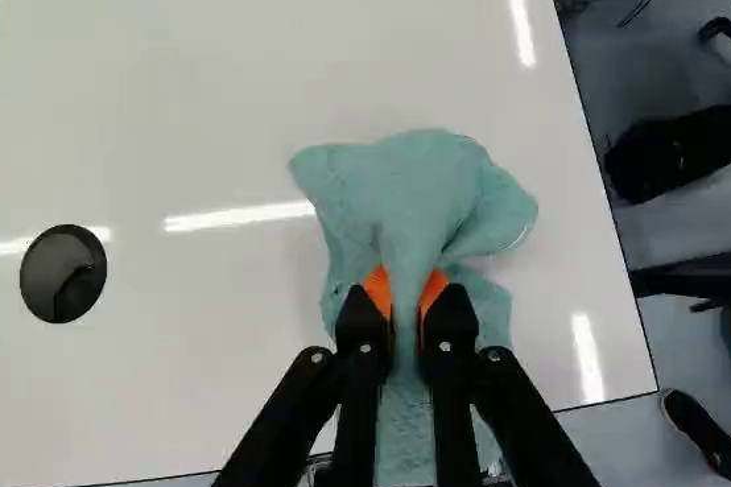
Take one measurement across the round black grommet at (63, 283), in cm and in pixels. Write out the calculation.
True size ≈ 9.0 cm
Edge pixels: (63, 225), (63, 322)
Size in the image = 322 − 225 = 97 px
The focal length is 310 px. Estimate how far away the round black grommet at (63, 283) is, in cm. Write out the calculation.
Distance from the camera = focal length × true size / size in the image = 310 × 9.0 / 97 = 28.8 cm
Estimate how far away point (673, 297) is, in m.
1.019
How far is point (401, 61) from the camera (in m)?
0.304
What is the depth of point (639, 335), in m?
0.269
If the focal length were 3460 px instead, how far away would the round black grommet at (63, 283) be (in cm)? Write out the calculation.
Distance from the camera = focal length × true size / size in the image = 3460 × 9.0 / 97 = 321.0 cm
